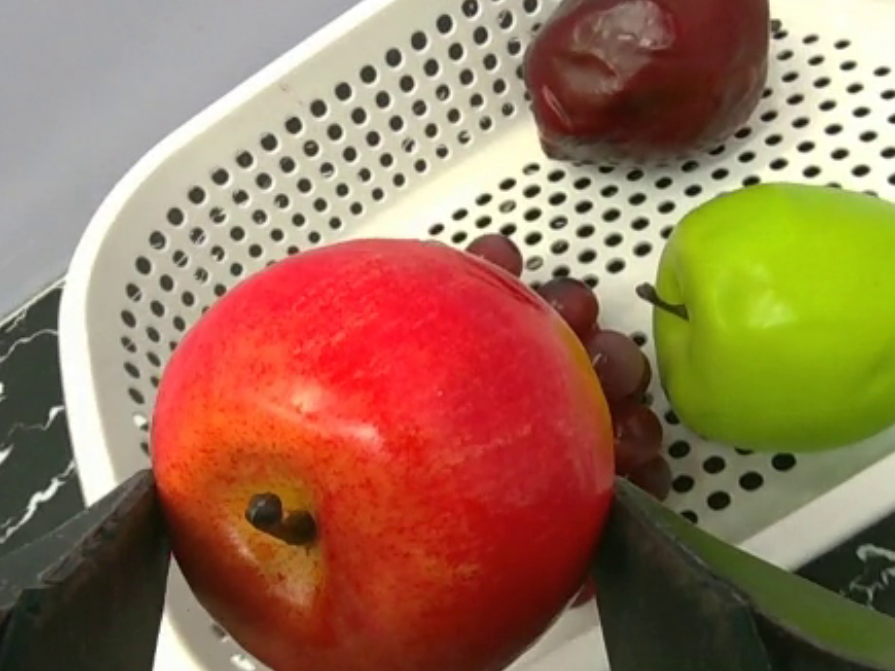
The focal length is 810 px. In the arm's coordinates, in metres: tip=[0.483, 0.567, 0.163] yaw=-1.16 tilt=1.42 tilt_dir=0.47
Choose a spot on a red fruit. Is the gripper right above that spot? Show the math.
Red fruit: pixel (408, 400)
Where the gripper would land: (385, 492)
Offset right in the image ≈ 0.018 m
Offset up in the image ≈ -0.006 m (measured parallel to the ground, though from here the point appears above the landing spot)
Image right, in the arm's axes = (cos(yaw), sin(yaw)) = (cos(-1.16), sin(-1.16)) = (0.399, -0.917)
Image up, in the arm's axes = (-sin(yaw), cos(yaw)) = (0.917, 0.399)
Move = offset right × image right + offset up × image up = 0.018 × (0.399, -0.917) + (-0.006) × (0.917, 0.399) = (0.002, -0.019) m
New position = tip + move = (0.483, 0.567) + (0.002, -0.019) = (0.485, 0.548) m
Length of the move = √(0.002² + (-0.019)²) = 0.019 m
Lined up (within 0.02 m)? 0.019 < 0.02, so yes
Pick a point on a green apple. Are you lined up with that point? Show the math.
Green apple: pixel (799, 315)
Where the gripper would land: (385, 492)
Offset right in the image ≈ 0.091 m
Offset up in the image ≈ 0.062 m
Image right, in the arm's axes = (cos(yaw), sin(yaw)) = (cos(-1.16), sin(-1.16)) = (0.399, -0.917)
Image up, in the arm's axes = (-sin(yaw), cos(yaw)) = (0.917, 0.399)
Move = offset right × image right + offset up × image up = 0.091 × (0.399, -0.917) + 0.062 × (0.917, 0.399) = (0.093, -0.059) m
New position = tip + move = (0.483, 0.567) + (0.093, -0.059) = (0.576, 0.508) m
Length of the move = √(0.093² + (-0.059)²) = 0.110 m
Lined up (within 0.02 m)? 0.110 ≥ 0.02, so no
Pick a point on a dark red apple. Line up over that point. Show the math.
Dark red apple: pixel (649, 46)
Where the gripper would land: (385, 492)
Offset right in the image ≈ 0.072 m
Offset up in the image ≈ 0.175 m
Image right, in the arm's axes = (cos(yaw), sin(yaw)) = (cos(-1.16), sin(-1.16)) = (0.399, -0.917)
Image up, in the arm's axes = (-sin(yaw), cos(yaw)) = (0.917, 0.399)
Move = offset right × image right + offset up × image up = 0.072 × (0.399, -0.917) + 0.175 × (0.917, 0.399) = (0.189, 0.004) m
New position = tip + move = (0.483, 0.567) + (0.189, 0.004) = (0.672, 0.571) m
Length of the move = √(0.189² + 0.004²) = 0.189 m
Lined up before moving (within 0.02 m)? 0.189 ≥ 0.02, so no
